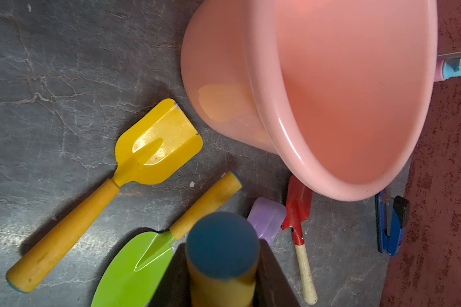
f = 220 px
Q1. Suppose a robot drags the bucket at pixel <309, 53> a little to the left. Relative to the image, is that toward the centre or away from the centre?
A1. toward the centre

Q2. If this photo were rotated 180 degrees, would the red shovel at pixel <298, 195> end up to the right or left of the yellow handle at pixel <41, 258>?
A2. left

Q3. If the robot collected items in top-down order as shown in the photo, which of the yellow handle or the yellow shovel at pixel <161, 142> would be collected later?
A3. the yellow handle

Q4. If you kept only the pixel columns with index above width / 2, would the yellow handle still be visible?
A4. no

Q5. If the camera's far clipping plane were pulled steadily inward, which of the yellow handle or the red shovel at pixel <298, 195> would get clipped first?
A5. the red shovel

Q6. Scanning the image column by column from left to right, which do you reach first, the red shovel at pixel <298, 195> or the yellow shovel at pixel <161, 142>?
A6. the yellow shovel

